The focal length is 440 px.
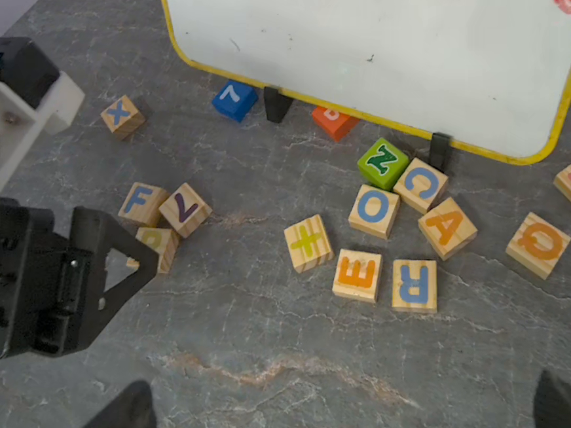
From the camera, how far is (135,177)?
16.48 inches

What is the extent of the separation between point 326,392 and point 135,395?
22.0 centimetres

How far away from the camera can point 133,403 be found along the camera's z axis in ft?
0.329

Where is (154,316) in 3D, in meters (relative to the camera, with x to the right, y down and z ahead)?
(-0.096, 0.070, 0.360)

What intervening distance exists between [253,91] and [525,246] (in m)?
0.258

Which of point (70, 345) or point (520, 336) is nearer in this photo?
point (70, 345)

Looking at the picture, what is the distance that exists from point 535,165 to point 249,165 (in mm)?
232

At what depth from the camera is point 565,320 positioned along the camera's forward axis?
0.270 metres

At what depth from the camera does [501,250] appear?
0.298m

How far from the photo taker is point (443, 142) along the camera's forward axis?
311 millimetres

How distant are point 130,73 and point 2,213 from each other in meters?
0.280

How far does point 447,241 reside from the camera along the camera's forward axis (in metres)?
0.298

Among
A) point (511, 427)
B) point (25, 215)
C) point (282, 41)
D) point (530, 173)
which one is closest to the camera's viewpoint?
point (25, 215)

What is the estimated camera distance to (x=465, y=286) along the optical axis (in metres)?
0.297

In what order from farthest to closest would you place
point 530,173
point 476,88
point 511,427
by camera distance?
point 530,173, point 476,88, point 511,427

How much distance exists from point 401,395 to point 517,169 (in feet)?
0.572

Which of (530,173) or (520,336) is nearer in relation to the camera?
(520,336)

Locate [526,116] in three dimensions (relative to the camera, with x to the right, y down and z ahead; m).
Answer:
(0.163, -0.061, 0.272)

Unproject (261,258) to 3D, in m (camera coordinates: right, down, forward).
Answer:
(-0.016, 0.030, 0.351)

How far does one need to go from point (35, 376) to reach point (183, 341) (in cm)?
11.7

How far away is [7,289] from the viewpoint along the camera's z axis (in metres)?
0.227

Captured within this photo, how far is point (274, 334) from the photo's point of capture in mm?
326

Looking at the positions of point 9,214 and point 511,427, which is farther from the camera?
point 511,427
